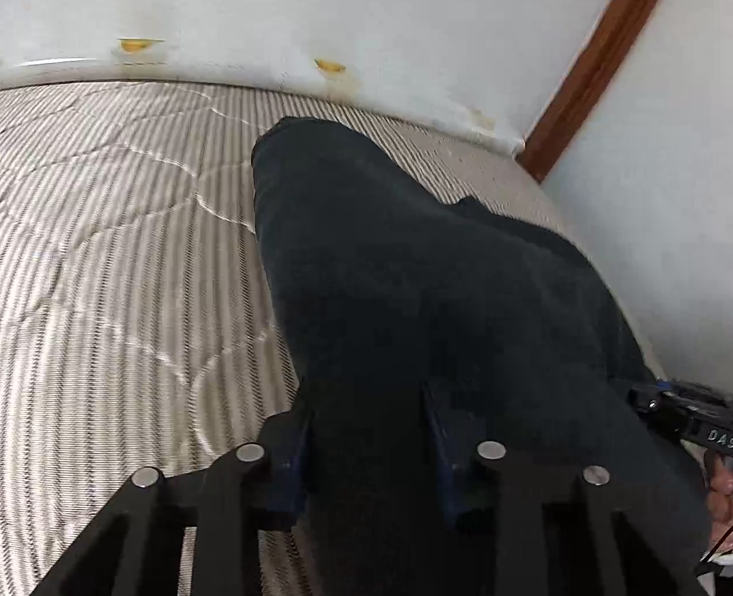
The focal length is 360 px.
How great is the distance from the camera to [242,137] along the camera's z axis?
0.270 meters

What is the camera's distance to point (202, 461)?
0.120m

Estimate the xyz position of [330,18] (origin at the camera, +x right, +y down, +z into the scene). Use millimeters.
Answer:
(-44, -335, 332)

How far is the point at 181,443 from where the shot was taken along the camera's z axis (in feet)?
0.397

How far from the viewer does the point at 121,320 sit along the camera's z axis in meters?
0.140

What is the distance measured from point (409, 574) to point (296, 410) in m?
0.061

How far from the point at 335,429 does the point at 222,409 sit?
0.060m

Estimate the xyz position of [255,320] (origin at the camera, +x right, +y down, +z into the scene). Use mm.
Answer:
(-55, 11, 172)

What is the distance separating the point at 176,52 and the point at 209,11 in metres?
0.068

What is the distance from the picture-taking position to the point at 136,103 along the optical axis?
0.248 meters

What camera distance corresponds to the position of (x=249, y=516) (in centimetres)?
6.3

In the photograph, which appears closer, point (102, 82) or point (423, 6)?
point (102, 82)

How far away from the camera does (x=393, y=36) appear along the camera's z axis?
14.64 inches

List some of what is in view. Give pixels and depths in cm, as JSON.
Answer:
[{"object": "striped mattress", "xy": [84, 296], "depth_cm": 13.7}]

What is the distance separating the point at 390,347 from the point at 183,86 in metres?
0.360

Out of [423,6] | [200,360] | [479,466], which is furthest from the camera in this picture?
[423,6]

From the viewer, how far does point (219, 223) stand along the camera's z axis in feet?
0.664

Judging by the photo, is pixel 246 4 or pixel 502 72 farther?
pixel 502 72
